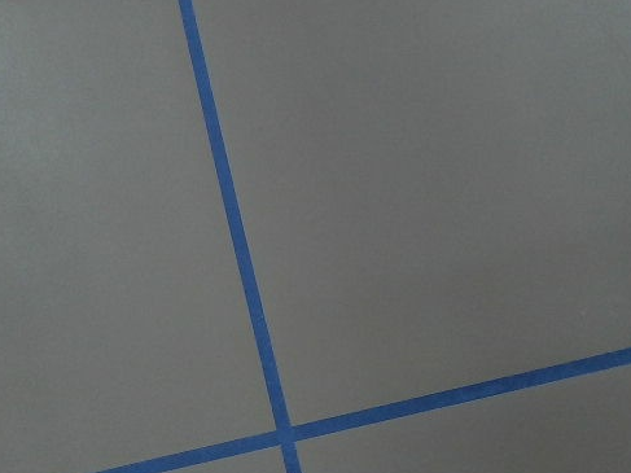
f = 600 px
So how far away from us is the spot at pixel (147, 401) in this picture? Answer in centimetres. 41.3
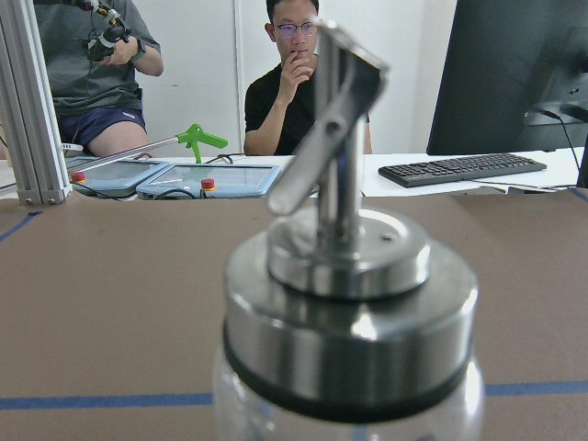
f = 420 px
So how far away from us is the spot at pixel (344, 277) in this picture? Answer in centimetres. 17.0
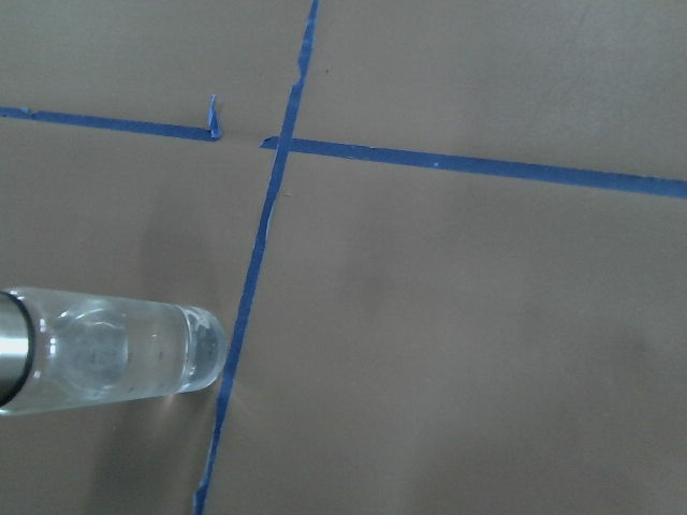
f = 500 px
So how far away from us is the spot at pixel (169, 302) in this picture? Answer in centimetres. 37.7
